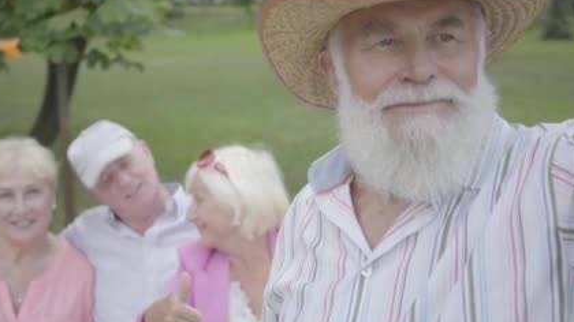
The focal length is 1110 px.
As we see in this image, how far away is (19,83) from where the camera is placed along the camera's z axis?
5.87 meters

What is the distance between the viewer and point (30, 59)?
19.0ft

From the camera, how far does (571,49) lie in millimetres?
5211

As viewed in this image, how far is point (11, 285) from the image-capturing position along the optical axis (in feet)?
11.8

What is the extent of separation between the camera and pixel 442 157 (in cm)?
174

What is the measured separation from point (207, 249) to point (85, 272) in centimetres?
49

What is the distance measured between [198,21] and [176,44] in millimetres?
358

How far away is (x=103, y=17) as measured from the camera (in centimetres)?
422

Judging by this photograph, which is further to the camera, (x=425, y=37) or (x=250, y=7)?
(x=250, y=7)

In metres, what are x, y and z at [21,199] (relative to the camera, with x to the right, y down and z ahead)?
(-0.87, 0.13, 3.61)

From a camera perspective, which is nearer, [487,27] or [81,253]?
[487,27]

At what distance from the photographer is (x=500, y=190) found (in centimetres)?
167

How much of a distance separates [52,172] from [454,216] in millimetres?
2227

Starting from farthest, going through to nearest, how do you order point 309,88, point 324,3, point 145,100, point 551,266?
1. point 145,100
2. point 309,88
3. point 324,3
4. point 551,266

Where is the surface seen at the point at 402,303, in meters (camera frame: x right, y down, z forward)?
(0.17, 0.22, 1.69)

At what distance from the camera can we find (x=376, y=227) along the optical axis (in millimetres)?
1861

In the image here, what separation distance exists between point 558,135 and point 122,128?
2266mm

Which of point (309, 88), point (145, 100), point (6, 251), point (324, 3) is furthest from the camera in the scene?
point (145, 100)

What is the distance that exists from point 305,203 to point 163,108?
3.69m

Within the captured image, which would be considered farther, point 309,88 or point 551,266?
point 309,88

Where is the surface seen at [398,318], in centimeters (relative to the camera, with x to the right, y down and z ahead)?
(17, 24, 169)

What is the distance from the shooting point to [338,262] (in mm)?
1840

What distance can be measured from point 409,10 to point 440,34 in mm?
64
